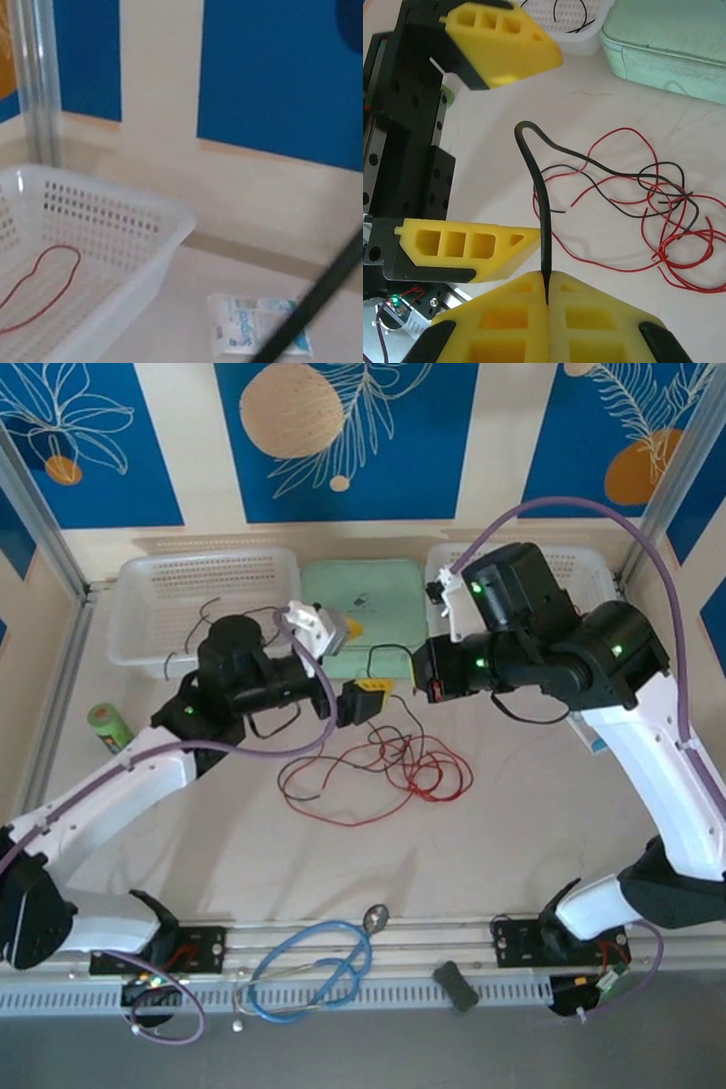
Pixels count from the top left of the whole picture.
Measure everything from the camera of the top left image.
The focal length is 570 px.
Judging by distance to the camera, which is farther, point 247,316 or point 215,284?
point 215,284

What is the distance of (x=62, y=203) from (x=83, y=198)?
0.033m

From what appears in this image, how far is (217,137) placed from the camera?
2.418 ft

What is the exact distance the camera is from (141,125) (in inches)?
30.62

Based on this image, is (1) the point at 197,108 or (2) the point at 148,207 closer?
(2) the point at 148,207

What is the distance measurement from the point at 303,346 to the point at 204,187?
27.8 centimetres

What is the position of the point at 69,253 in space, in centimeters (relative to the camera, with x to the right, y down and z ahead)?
(-13.8, 8.9, 69.4)

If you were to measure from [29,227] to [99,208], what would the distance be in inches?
4.19

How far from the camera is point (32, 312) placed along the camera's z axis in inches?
23.81

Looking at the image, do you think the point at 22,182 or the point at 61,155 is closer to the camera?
the point at 22,182

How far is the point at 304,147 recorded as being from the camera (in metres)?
0.693

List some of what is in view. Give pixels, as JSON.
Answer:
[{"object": "small packet", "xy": [260, 326]}]

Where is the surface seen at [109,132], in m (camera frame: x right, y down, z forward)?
(-0.100, -0.066, 0.803)

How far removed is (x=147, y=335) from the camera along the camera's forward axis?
0.588m

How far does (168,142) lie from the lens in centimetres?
77.0

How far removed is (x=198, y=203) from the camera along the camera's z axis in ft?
2.586

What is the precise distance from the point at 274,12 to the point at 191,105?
6.12 inches

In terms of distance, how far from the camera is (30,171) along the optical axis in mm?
699
